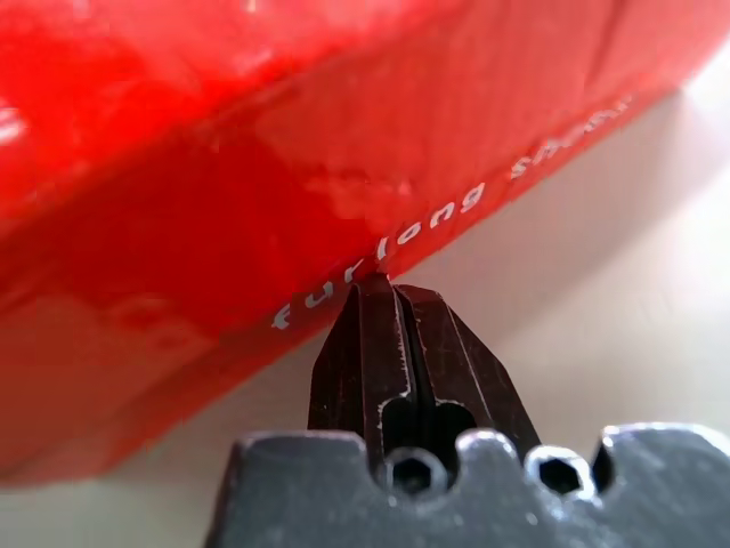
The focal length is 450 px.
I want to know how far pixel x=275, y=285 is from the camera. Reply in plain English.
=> Along the camera's viewing axis, pixel x=275, y=285 is 77 mm out.
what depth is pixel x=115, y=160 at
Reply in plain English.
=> The distance from the camera to pixel x=115, y=160 is 68 mm.
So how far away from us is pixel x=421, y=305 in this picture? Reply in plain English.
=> The z-distance from the camera to pixel x=421, y=305 is 77 mm.
